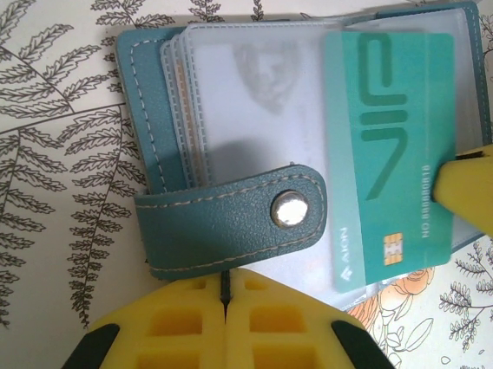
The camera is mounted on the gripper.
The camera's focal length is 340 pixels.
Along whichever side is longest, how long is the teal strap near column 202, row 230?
0.046 meters

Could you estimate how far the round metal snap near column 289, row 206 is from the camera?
0.081 meters

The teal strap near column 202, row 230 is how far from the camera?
0.078 meters

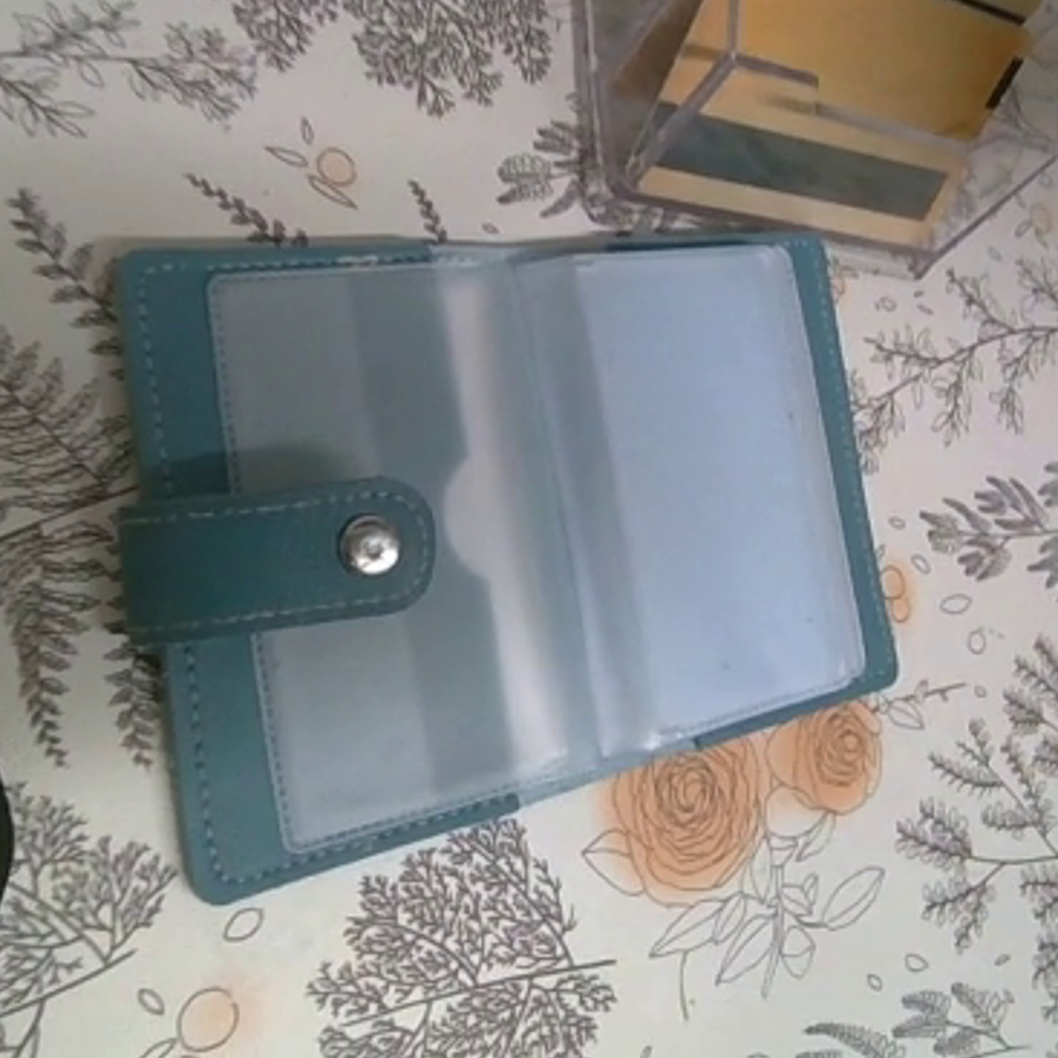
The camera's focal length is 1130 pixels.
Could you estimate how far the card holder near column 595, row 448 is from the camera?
0.215 meters

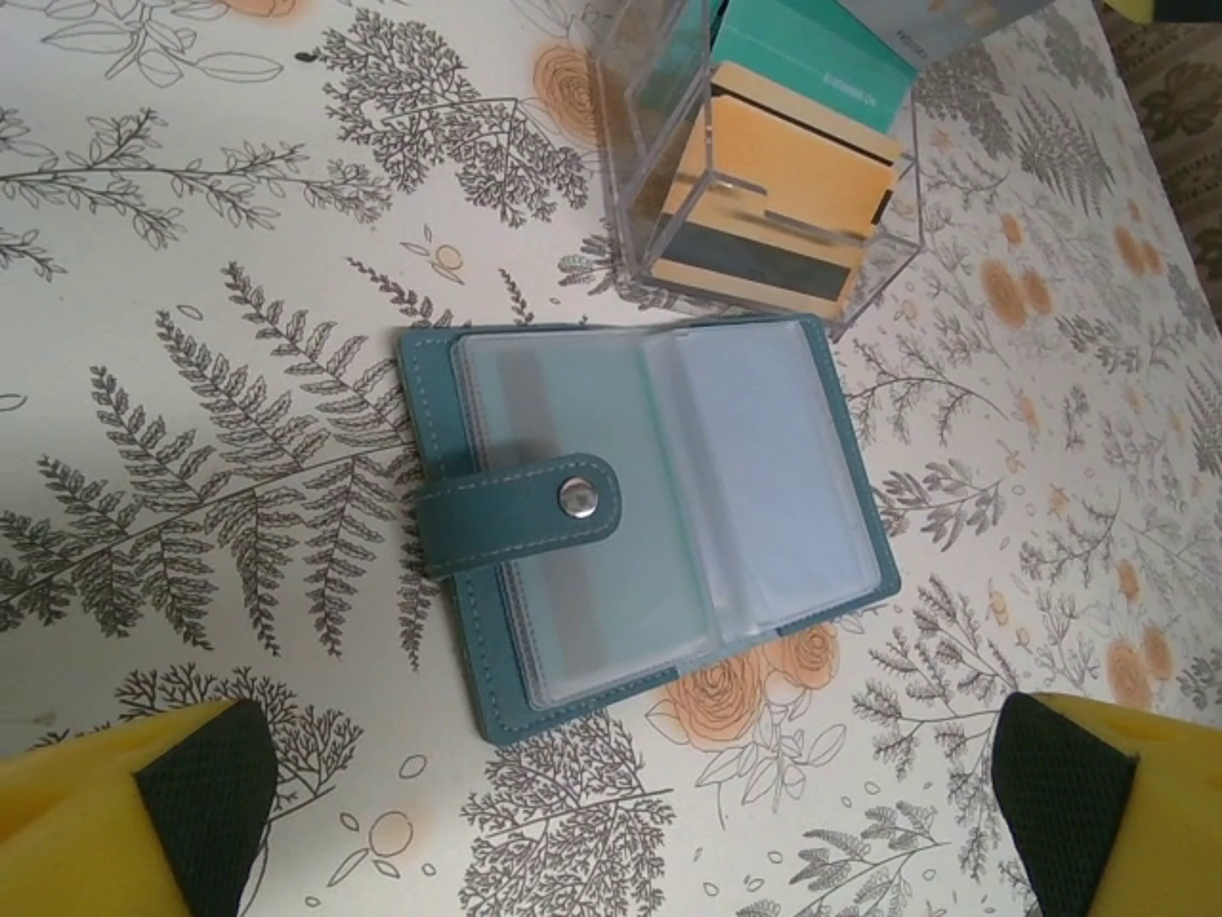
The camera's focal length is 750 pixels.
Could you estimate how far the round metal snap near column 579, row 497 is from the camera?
0.176 meters

